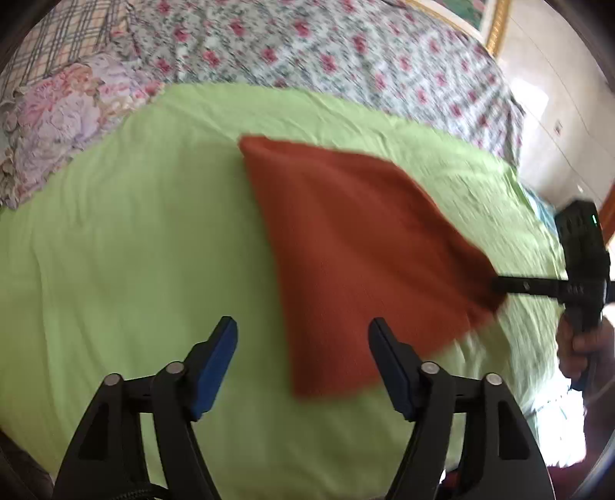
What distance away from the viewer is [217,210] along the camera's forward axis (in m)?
0.253

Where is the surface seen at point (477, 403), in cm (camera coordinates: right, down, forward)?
(6.5, 5.4, 5.8)

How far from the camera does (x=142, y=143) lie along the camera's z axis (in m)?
0.308

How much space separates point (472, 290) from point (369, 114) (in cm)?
50.1

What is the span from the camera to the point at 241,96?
0.430 m

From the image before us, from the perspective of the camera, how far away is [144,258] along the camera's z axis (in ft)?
0.622

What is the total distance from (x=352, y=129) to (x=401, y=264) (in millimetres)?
374

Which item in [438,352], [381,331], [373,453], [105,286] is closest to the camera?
[381,331]

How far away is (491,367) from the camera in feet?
0.607

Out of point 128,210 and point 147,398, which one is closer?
point 147,398

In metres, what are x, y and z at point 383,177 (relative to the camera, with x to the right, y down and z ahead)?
(0.111, -0.113, 0.301)

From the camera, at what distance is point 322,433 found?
0.444 ft

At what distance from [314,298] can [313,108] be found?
0.473m

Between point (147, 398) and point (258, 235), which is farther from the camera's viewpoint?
point (258, 235)

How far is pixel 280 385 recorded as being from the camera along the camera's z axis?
0.153 m

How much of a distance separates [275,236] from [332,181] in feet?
0.356

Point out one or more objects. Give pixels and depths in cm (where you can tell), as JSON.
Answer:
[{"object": "bright window", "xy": [557, 415]}, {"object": "pale floral cushion", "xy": [65, 127]}, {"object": "floral quilt", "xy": [327, 50]}, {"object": "green sheet", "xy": [134, 238], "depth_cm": 20.0}, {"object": "folded rust-orange garment", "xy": [345, 246], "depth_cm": 21.3}]

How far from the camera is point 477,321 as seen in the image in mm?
209
